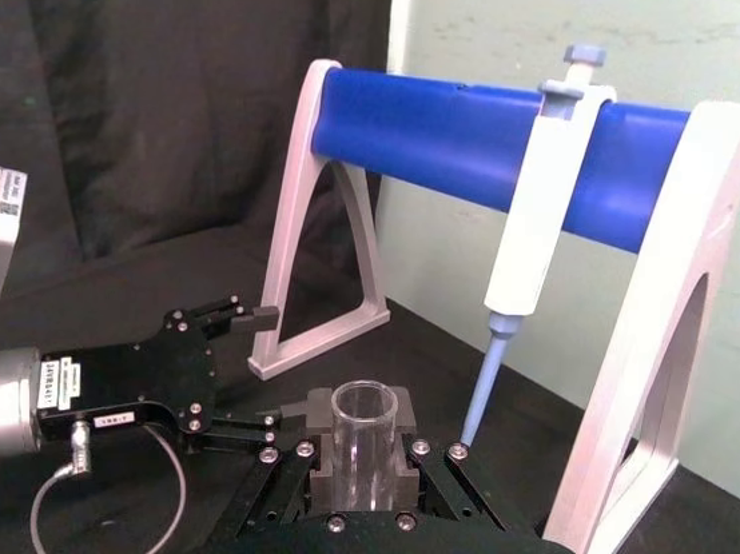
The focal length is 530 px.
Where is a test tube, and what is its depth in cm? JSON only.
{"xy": [362, 403], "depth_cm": 14.4}
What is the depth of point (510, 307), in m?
0.274
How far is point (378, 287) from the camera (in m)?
0.572
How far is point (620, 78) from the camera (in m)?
0.623
